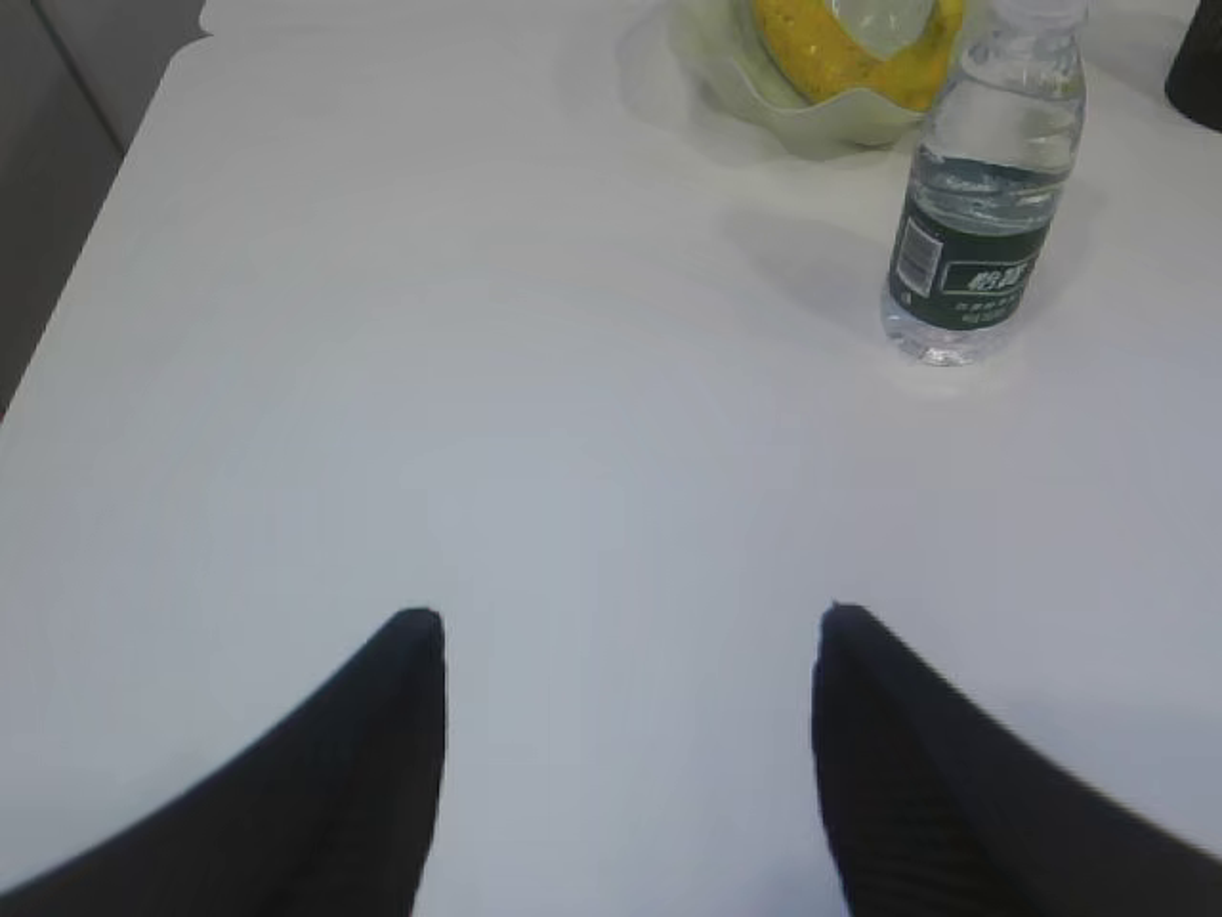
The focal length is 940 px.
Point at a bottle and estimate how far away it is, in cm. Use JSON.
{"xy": [995, 153], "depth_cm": 34.8}
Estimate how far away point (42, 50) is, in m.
1.286
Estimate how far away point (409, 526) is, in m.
0.398
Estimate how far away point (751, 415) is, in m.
0.424
